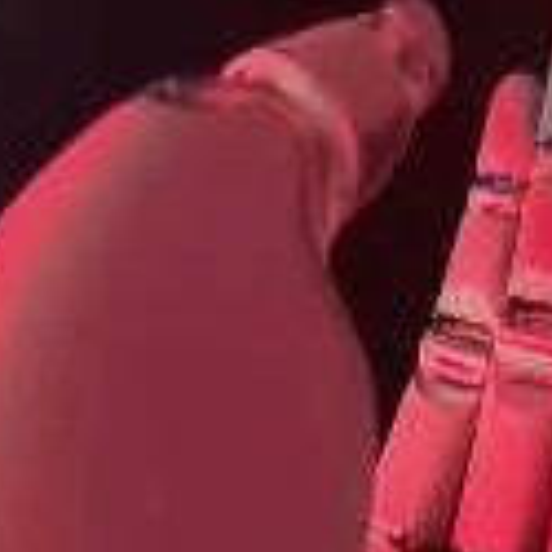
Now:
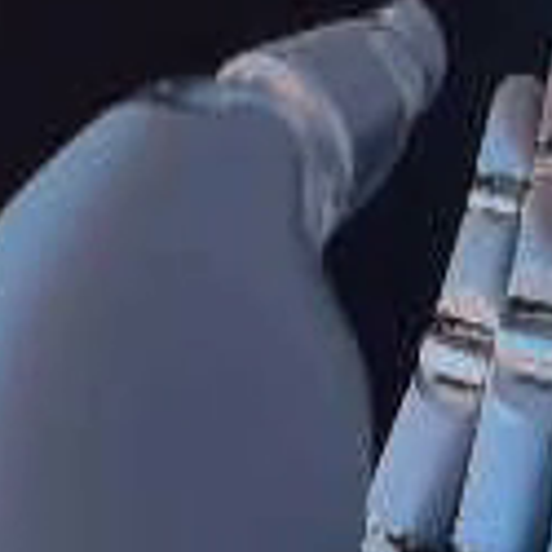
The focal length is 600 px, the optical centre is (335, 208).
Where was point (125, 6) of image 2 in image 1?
[217, 54]
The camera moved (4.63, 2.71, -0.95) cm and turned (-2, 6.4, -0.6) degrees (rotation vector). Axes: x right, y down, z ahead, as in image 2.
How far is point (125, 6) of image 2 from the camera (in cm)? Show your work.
Same point in image 1: (217, 54)
Lens distortion: too large to triangulate
Depth ≈ 88.1 cm
